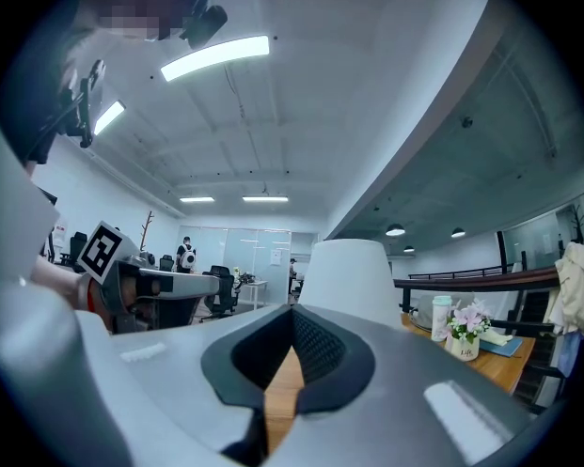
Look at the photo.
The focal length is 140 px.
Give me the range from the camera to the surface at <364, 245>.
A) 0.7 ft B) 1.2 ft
A

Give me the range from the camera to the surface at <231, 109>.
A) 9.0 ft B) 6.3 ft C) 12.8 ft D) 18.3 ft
B

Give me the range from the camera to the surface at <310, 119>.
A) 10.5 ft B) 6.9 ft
B

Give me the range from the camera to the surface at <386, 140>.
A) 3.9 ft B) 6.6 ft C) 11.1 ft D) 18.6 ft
A

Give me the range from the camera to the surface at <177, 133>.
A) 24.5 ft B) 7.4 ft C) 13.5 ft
B

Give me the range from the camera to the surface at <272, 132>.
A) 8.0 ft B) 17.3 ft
A

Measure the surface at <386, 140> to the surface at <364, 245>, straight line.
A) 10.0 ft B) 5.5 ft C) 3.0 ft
B

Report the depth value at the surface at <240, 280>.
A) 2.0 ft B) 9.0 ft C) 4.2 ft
B

